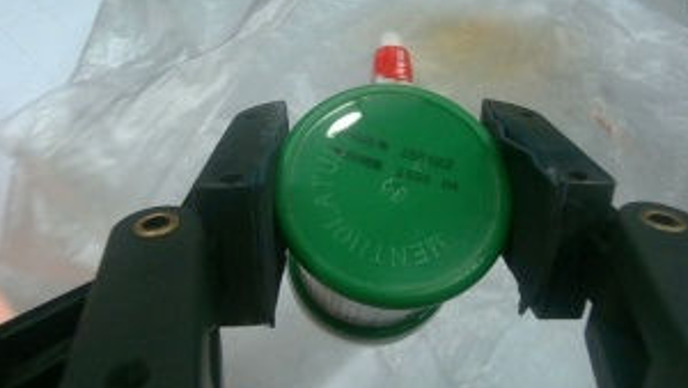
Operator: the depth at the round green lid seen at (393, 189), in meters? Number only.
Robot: 0.074
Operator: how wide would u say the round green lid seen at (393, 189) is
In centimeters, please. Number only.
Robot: 3.4
